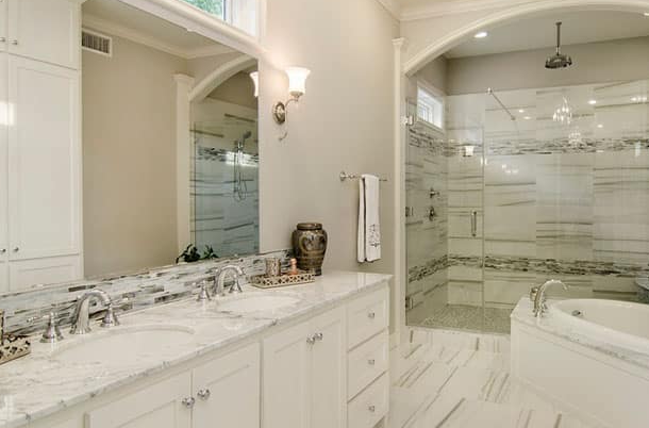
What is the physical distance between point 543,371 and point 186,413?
2.39 metres

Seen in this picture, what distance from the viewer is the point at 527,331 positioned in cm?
305

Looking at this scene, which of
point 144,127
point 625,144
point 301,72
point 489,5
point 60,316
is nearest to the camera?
point 60,316

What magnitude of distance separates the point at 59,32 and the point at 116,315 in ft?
3.04

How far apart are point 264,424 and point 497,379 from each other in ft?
6.98

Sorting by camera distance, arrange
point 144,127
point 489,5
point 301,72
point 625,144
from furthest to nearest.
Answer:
point 625,144
point 489,5
point 301,72
point 144,127

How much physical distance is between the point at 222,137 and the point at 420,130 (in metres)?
2.76

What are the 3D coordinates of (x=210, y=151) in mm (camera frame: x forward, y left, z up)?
(2133, 497, 277)

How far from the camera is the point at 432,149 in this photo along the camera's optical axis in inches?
192

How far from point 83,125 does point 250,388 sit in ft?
3.33

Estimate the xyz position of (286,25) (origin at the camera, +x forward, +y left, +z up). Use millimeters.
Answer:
(2585, 200, 1037)

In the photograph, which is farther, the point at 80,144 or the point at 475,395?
the point at 475,395

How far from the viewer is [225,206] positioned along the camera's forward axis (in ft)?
7.23

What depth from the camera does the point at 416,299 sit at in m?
4.37

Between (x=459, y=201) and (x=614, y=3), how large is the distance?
2555 millimetres

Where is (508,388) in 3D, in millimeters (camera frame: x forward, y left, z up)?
(3045, -1211, -1142)

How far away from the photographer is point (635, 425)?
90.8 inches

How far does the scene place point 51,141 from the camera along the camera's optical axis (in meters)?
1.53

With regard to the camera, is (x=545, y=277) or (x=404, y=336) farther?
(x=545, y=277)

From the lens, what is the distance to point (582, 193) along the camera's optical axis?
4.72 meters

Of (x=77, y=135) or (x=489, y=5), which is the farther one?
(x=489, y=5)

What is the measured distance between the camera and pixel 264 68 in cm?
243

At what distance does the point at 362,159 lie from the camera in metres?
3.39
